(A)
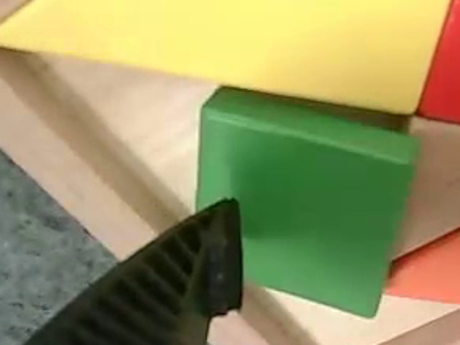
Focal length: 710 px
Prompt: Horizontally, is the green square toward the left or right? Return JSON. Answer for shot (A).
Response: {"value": "right"}

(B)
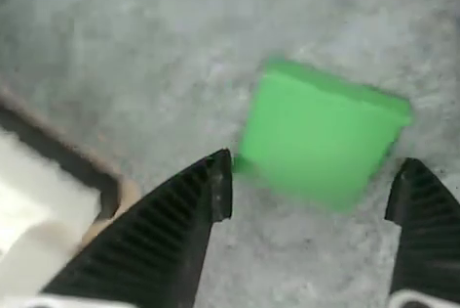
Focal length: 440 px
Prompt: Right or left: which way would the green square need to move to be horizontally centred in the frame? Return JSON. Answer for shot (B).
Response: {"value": "left"}

